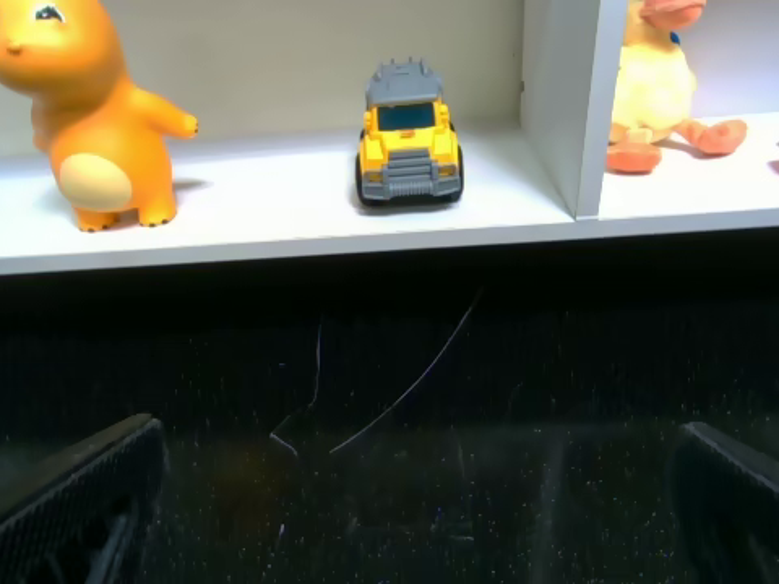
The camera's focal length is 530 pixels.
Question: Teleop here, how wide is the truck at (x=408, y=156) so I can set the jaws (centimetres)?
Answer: 5.3

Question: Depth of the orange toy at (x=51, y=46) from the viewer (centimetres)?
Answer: 25.0

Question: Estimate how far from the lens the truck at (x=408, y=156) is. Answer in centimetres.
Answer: 28.5

